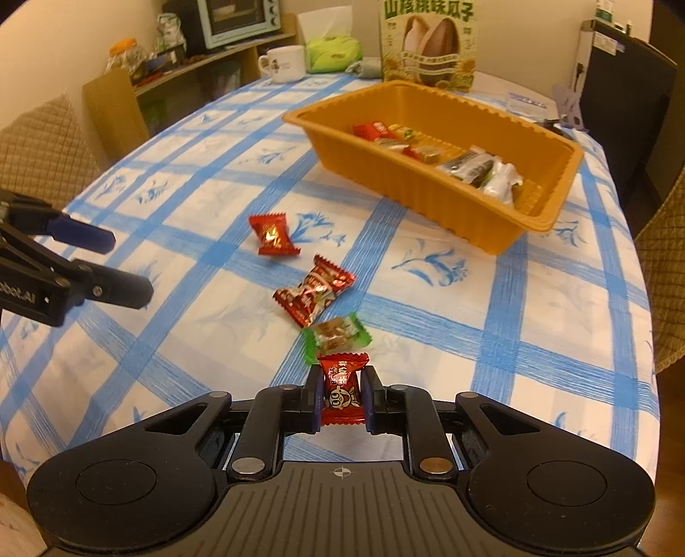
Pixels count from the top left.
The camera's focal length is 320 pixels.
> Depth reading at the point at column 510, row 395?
Roughly 0.178 metres.
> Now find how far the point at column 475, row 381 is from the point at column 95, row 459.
Roughly 0.197 metres.
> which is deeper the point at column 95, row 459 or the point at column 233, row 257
The point at column 233, row 257.
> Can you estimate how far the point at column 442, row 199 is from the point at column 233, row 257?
Roughly 0.180 metres.
